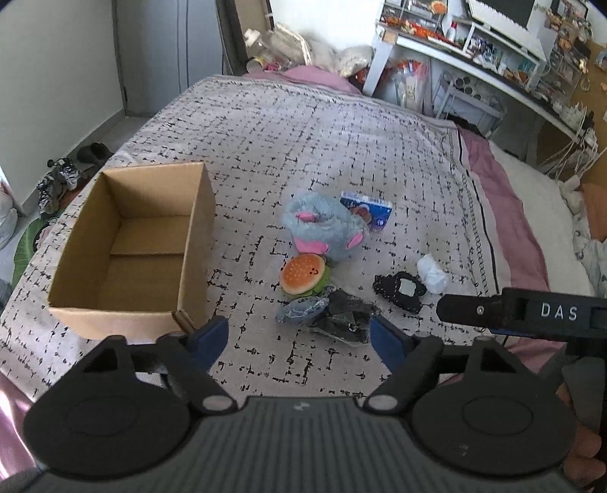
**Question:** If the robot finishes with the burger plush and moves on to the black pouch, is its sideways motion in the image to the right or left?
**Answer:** right

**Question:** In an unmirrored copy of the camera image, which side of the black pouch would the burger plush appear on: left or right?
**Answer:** left

